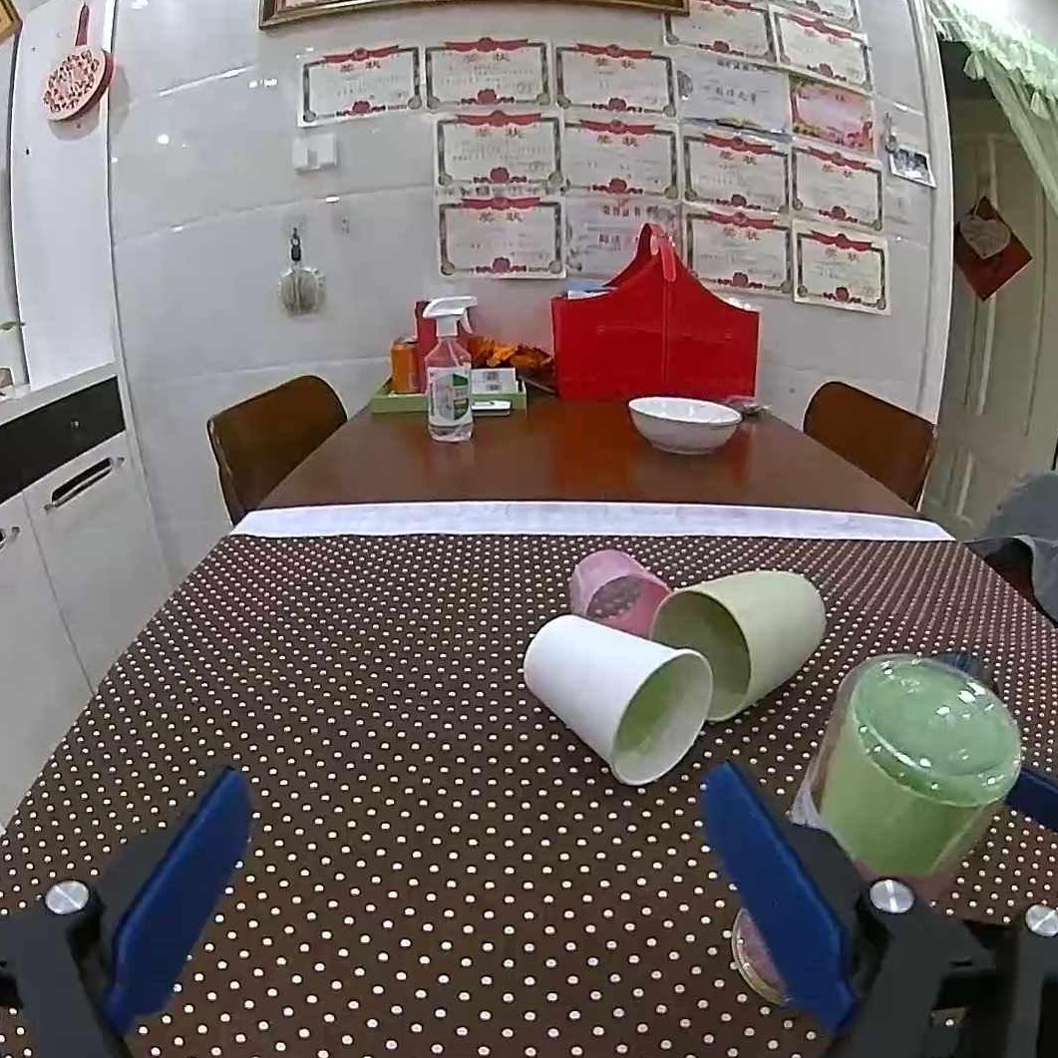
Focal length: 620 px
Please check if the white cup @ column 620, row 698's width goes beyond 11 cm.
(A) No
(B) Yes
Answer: (A)
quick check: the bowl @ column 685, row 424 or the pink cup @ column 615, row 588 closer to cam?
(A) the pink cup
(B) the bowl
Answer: (A)
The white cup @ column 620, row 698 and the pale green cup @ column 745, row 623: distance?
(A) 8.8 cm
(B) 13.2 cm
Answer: (A)
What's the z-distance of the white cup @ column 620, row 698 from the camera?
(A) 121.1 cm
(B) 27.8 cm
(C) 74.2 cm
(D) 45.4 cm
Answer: (B)
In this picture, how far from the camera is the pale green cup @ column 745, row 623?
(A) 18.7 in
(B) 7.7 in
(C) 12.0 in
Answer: (C)
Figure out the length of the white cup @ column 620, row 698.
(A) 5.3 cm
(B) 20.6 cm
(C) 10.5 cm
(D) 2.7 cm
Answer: (C)
